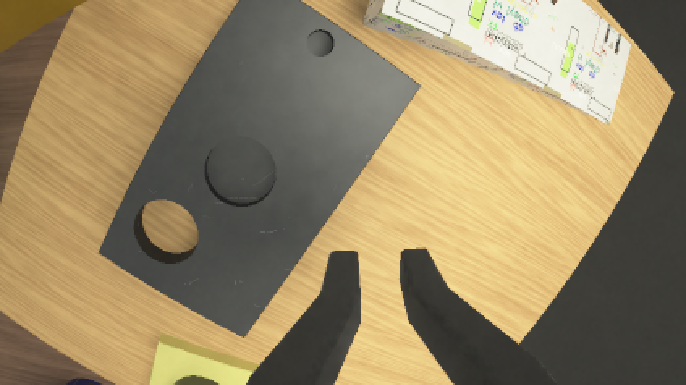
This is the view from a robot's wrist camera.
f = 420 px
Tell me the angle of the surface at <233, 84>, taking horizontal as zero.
0 degrees
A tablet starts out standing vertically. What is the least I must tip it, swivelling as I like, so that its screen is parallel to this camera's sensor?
72 degrees
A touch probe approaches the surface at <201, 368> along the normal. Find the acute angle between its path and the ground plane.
88 degrees
